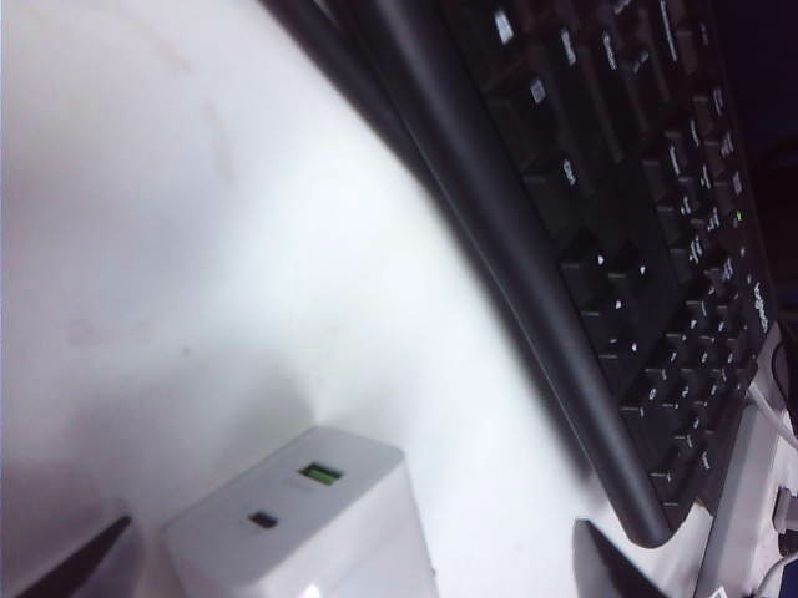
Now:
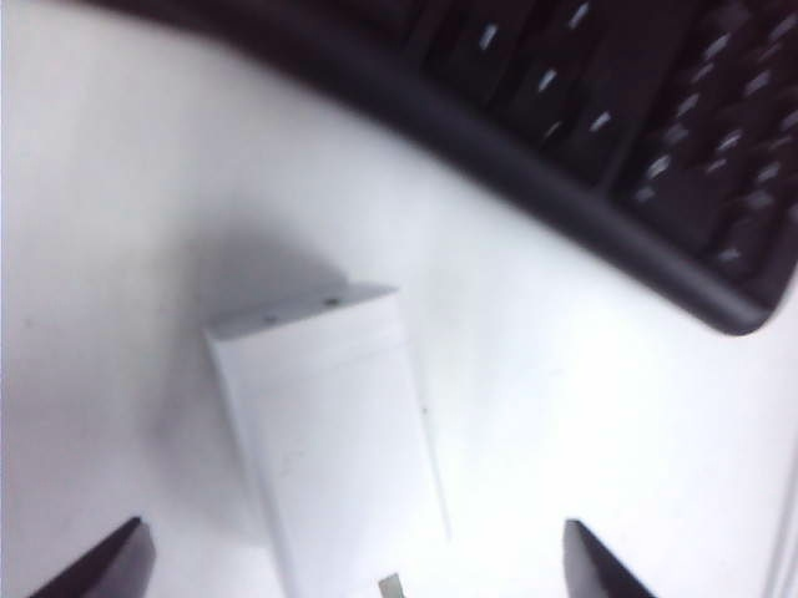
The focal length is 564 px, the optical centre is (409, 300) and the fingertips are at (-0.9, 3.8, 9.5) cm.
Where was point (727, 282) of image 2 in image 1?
[655, 498]
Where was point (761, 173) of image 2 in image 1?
[695, 421]
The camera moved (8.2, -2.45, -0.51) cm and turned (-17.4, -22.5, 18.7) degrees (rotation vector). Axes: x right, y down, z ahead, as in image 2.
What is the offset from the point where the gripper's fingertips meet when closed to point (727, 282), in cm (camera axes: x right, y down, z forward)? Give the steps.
Match in image 1: (655, 498)
Lens distortion: small
With the camera's turn undone = (655, 498) rotated by (17.4, 22.5, -18.7) degrees = (1013, 198)
Parallax in x = 1013 - 727 = 286 px
Pixels from centre = 1013 - 409 = 604 px
Depth = (focal length · move right - pixels from centre · move ahead) / parallax = (564 · 8.2 - 604 · (-0.51)) / 286 = (4624.8 - (-308.04)) / 286 = 4932.84 / 286 = 17.2 cm
Right of the camera = (x - centre x) · depth / focal length = (727 - 409) · 17.2 / 564 = 9.7 cm
Down from the camera = (y - centre y) · depth / focal length = (282 - 300) · 17.2 / 564 = -0.5 cm
From the fingertips = (right, down, depth) - fingertips = (9.7, -0.5, 17.2) - (-0.9, 3.8, 9.5) = (10.6, -4.3, 7.7) cm
If I closed now, would that point be between the fingertips? no
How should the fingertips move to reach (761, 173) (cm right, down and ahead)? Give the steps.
Match in image 1: (695, 421)
Lens distortion: small
With the camera's turn undone = (695, 421) rotated by (17.4, 22.5, -18.7) degrees = (1073, 79)
Parallax in x = 1073 - 761 = 312 px
Pixels from centre = 1073 - 409 = 664 px
Depth = (focal length · move right - pixels from centre · move ahead) / parallax = (564 · 8.2 - 664 · (-0.51)) / 312 = (4624.8 - (-338.64)) / 312 = 4963.44 / 312 = 15.9 cm
Right of the camera = (x - centre x) · depth / focal length = (761 - 409) · 15.9 / 564 = 9.9 cm
Down from the camera = (y - centre y) · depth / focal length = (173 - 300) · 15.9 / 564 = -3.6 cm
From the fingertips = (right, down, depth) - fingertips = (9.9, -3.6, 15.9) - (-0.9, 3.8, 9.5) = (10.8, -7.4, 6.4) cm
If I closed now, would that point be between the fingertips? no
